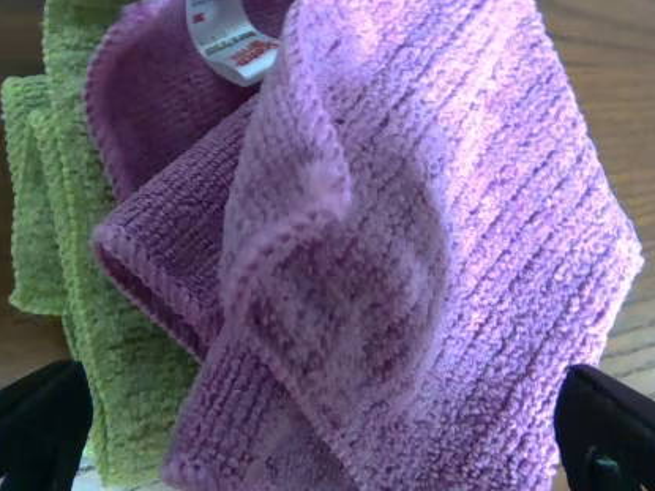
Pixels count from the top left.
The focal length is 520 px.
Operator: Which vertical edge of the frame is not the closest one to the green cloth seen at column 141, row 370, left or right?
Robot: Right.
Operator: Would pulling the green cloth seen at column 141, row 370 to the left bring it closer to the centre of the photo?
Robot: No.
